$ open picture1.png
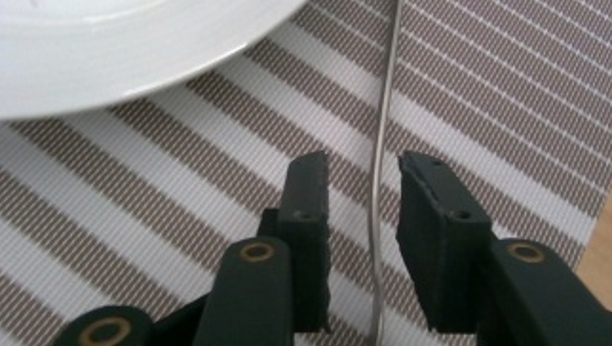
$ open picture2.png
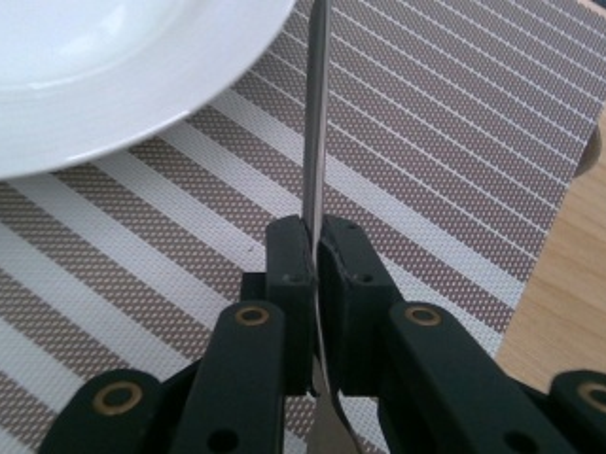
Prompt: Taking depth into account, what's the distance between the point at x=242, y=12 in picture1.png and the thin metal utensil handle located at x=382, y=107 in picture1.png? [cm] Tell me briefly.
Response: ~5.9 cm

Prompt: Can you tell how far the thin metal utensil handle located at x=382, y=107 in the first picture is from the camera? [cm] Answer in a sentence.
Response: I'd say 14.9 cm.

